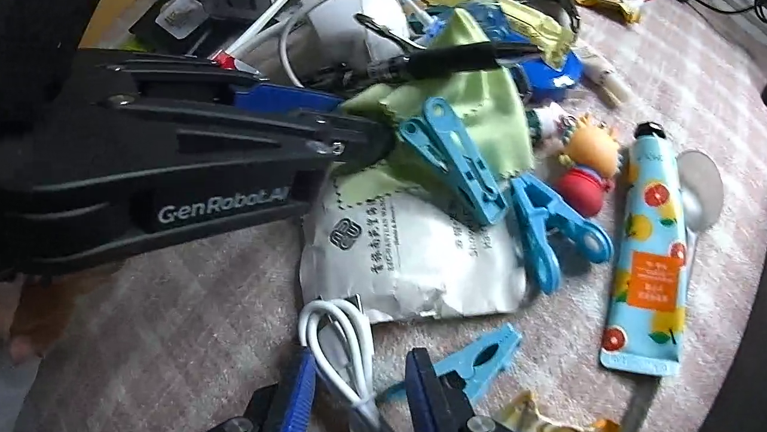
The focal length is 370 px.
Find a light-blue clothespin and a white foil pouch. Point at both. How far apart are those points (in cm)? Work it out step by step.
Light-blue clothespin: pixel (439, 136), depth ≈ 12.2 cm
White foil pouch: pixel (399, 252), depth ≈ 13.8 cm
Offset in the image plane ≈ 4.2 cm
Depth offset = 13.8 − 12.2 = 1.6 cm
Total distance = √(offset in the image plane² + depth offset²) = √(4.2² + 1.6²) = 4.5 cm
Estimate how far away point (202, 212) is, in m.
0.076
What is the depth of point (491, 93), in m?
0.128
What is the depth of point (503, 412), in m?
0.125
